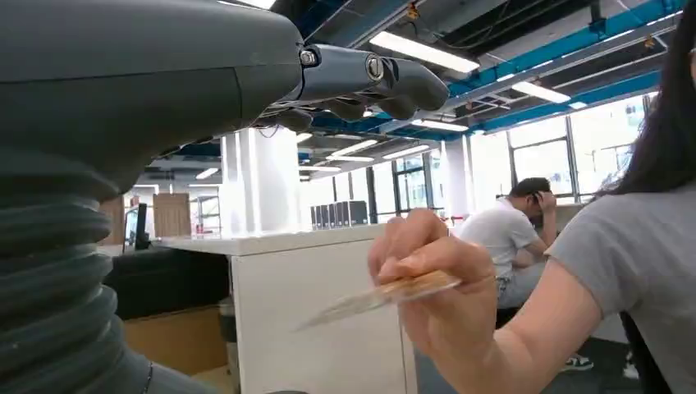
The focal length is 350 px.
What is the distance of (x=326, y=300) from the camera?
362 mm

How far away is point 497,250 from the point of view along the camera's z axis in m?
1.900
